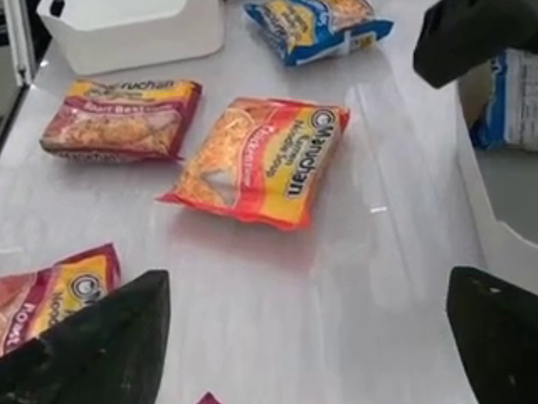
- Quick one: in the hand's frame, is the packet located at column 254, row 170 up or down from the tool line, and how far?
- Down 7.4 centimetres.
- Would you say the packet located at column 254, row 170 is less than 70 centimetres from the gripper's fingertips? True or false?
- True.
